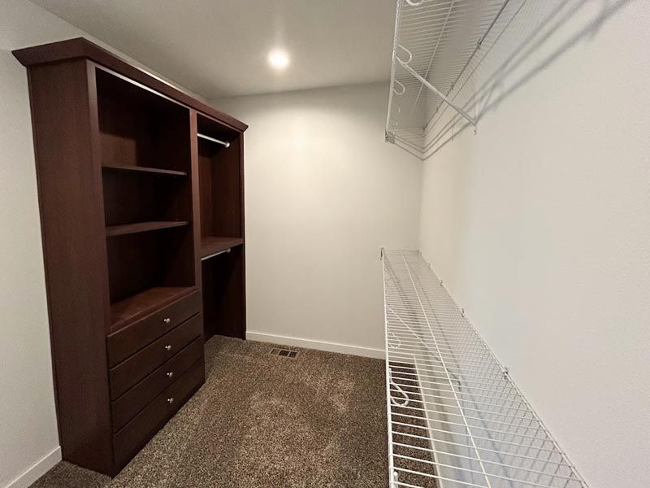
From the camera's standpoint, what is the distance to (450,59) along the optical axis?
1.50 metres

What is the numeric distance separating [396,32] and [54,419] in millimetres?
2485

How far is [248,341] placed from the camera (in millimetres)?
3160

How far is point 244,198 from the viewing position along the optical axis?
3.02 metres

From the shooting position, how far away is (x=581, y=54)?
0.55m

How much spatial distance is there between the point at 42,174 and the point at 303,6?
160cm

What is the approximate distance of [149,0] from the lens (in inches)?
59.7

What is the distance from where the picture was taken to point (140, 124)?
2143mm

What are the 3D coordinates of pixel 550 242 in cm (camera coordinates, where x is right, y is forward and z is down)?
(48, 64, 0)

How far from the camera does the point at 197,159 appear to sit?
216cm

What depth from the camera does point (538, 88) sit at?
707 mm

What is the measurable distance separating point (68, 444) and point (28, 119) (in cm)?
176

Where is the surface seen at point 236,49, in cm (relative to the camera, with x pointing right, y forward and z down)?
(-59, 200, -130)

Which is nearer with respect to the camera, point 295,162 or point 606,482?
point 606,482

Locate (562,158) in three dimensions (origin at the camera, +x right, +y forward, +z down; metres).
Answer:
(0.48, 0.61, -0.17)

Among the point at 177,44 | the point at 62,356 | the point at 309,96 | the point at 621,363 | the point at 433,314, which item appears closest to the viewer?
the point at 621,363

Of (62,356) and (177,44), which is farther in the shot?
(177,44)

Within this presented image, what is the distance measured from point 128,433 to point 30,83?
189cm

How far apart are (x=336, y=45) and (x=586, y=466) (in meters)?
2.25

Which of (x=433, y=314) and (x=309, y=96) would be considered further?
(x=309, y=96)

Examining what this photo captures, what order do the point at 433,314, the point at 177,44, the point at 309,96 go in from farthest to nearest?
1. the point at 309,96
2. the point at 177,44
3. the point at 433,314

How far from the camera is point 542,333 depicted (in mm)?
656

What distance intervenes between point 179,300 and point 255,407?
3.06 ft
